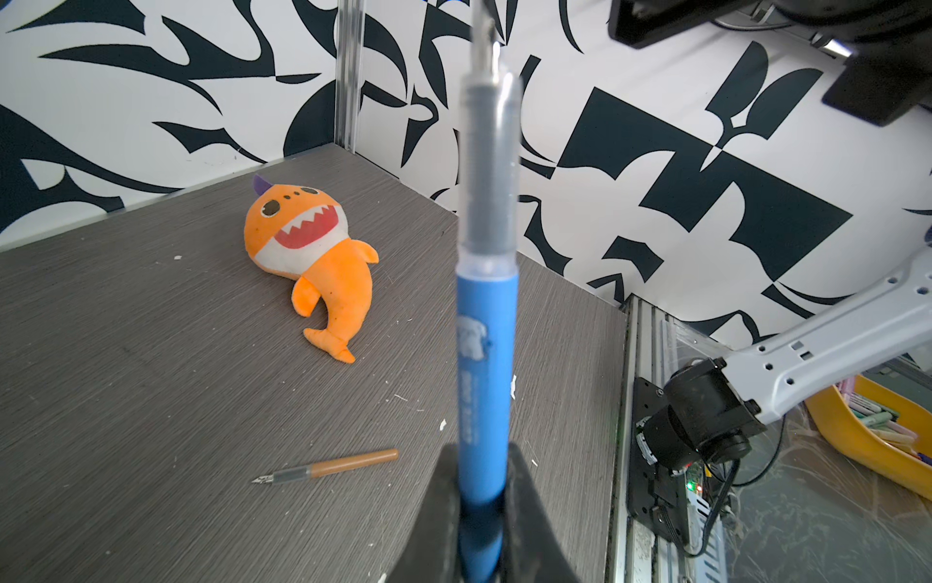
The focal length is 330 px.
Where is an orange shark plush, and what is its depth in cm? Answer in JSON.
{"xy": [299, 244], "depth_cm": 38.8}
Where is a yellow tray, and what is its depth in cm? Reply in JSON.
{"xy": [840, 426], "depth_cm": 53.1}
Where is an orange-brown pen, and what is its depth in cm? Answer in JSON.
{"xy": [331, 466], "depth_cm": 30.5}
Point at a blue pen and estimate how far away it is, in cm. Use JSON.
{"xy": [480, 334], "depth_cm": 5.9}
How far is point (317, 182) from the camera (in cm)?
60.8
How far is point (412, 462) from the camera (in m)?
0.338
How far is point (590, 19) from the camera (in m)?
0.496
